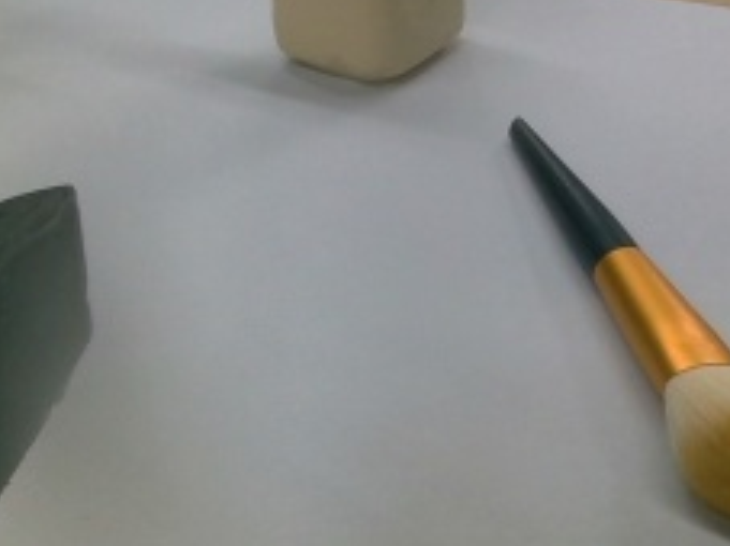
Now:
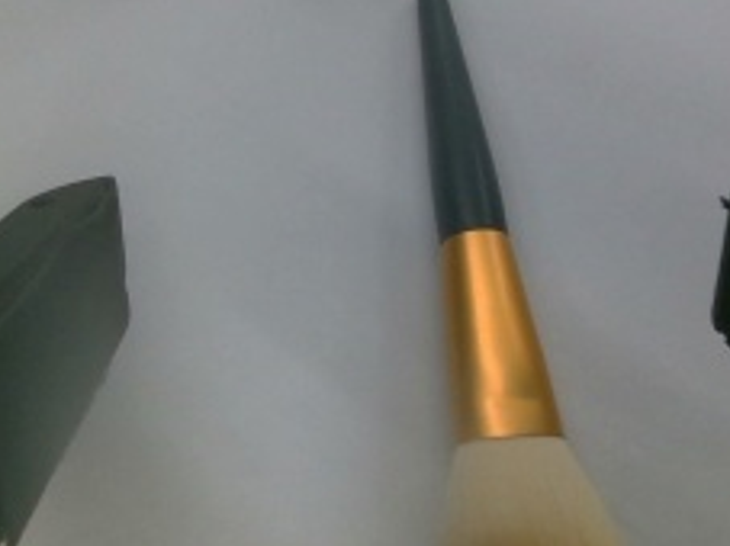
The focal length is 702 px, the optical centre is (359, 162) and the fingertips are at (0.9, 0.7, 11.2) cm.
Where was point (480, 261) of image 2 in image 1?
[632, 267]
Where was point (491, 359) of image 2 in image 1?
[664, 323]
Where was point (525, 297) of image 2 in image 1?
[672, 286]
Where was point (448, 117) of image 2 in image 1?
[567, 190]
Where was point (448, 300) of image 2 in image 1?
[610, 301]
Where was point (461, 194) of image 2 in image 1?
[598, 230]
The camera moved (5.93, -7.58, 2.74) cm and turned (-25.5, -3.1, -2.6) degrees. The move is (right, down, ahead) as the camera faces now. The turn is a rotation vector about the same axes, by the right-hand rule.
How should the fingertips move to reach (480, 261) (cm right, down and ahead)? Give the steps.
Same point in image 1: (632, 267)
Lens distortion: small
Without the rotation = (632, 267) rotated by (25.5, 3.1, 2.6) degrees = (688, -39)
Shift in y = -39 - 261 = -300 px
Pixels from centre = -39 - 162 = -201 px
Depth = (focal length · move down - pixels from centre · move ahead) / shift = (702 · (-7.58) - (-201) · 2.74) / (-300) = (-5321.16 - (-550.74)) / (-300) = -4770.42 / (-300) = 15.9 cm
Right of the camera = (x - centre x) · depth / focal length = (480 - 359) · 15.9 / 702 = 2.7 cm
Down from the camera = (y - centre y) · depth / focal length = (261 - 162) · 15.9 / 702 = 2.2 cm
From the fingertips = (right, down, depth) - fingertips = (2.7, 2.2, 15.9) - (0.9, 0.7, 11.2) = (1.8, 1.5, 4.7) cm
Would the fingertips close on that exact spot? no
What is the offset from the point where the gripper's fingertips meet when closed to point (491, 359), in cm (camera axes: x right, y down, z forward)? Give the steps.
Same point in image 1: (664, 323)
Lens distortion: small
Without the rotation = (664, 323) rotated by (25.5, 3.1, 2.6) degrees = (708, 20)
Shift in y = 20 - 359 = -339 px
Pixels from centre = 20 - 162 = -142 px
Depth = (focal length · move down - pixels from centre · move ahead) / shift = (702 · (-7.58) - (-142) · 2.74) / (-339) = (-5321.16 - (-389.08)) / (-339) = -4932.08 / (-339) = 14.5 cm
Right of the camera = (x - centre x) · depth / focal length = (491 - 359) · 14.5 / 702 = 2.7 cm
Down from the camera = (y - centre y) · depth / focal length = (359 - 162) · 14.5 / 702 = 4.1 cm
From the fingertips = (right, down, depth) - fingertips = (2.7, 4.1, 14.5) - (0.9, 0.7, 11.2) = (1.8, 3.4, 3.3) cm
Would the fingertips close on that exact spot? no
